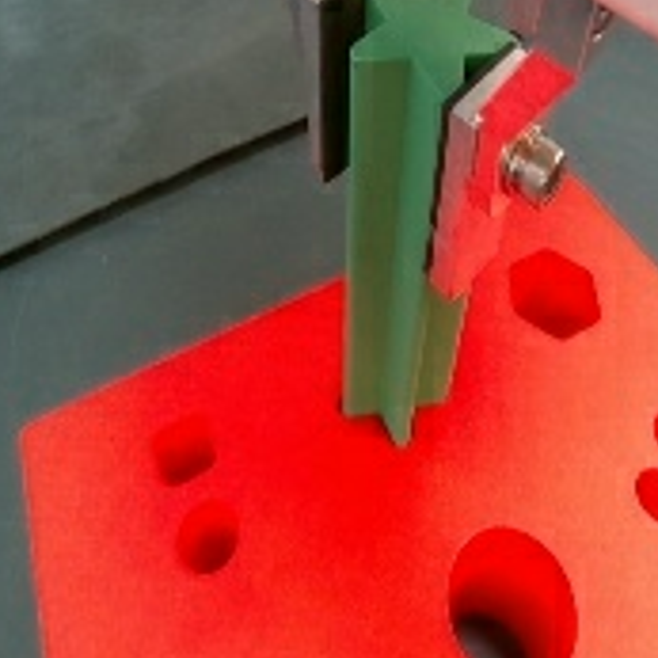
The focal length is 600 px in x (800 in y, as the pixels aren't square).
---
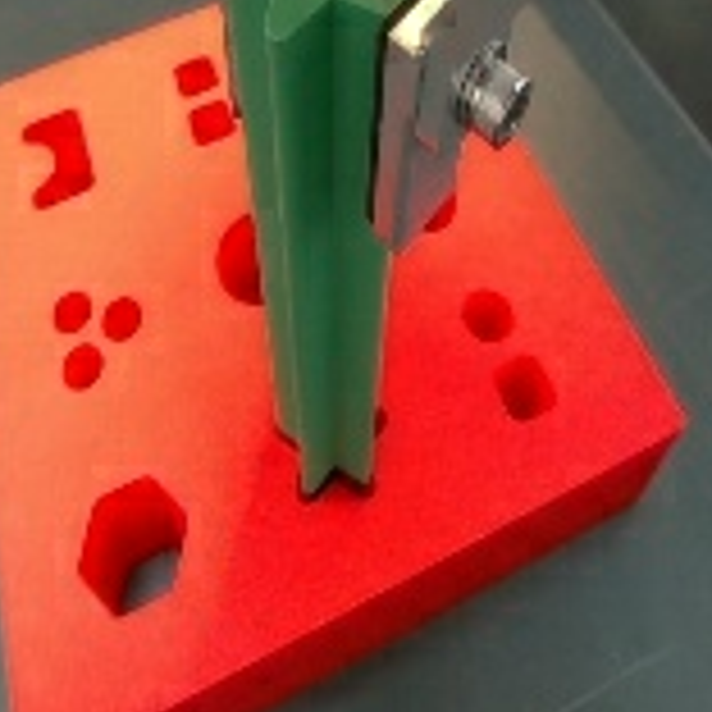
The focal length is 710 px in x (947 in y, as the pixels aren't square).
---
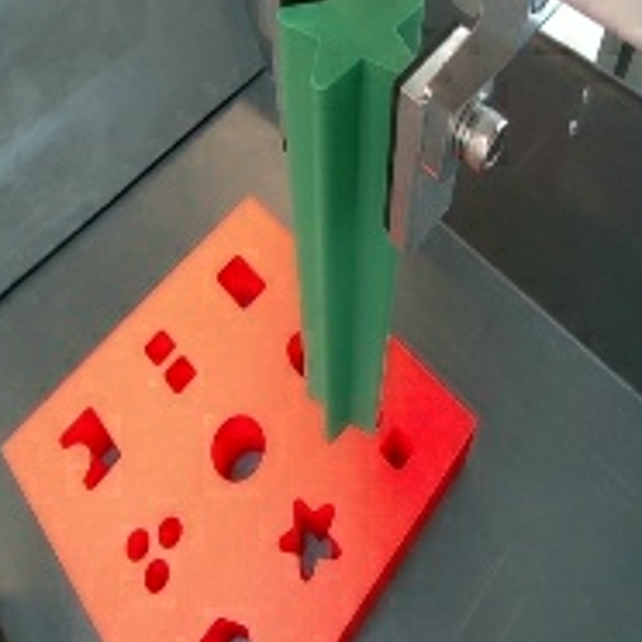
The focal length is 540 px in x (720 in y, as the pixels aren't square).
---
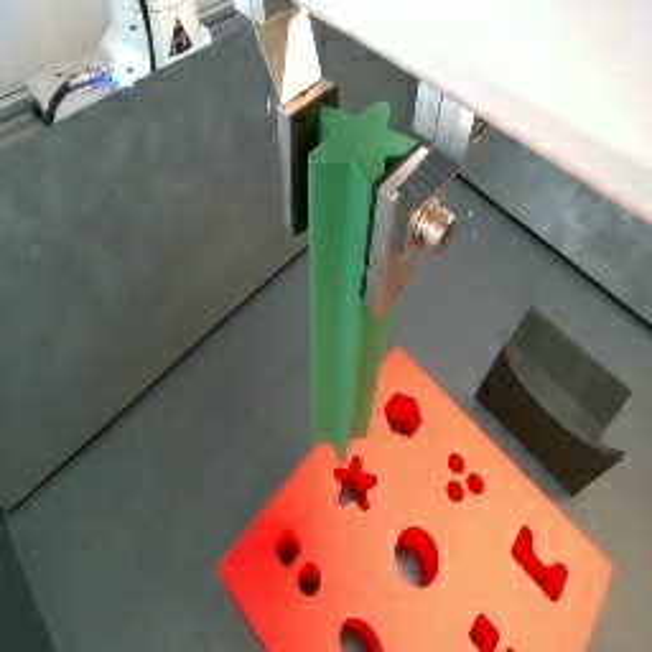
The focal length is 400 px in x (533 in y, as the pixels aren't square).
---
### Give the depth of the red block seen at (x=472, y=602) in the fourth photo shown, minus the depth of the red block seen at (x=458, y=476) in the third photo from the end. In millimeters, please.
64 millimetres

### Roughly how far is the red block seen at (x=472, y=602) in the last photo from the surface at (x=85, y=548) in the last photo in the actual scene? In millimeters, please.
Approx. 330 millimetres

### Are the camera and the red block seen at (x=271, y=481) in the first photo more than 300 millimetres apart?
No

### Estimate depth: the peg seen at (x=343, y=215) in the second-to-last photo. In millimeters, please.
Approx. 144 millimetres

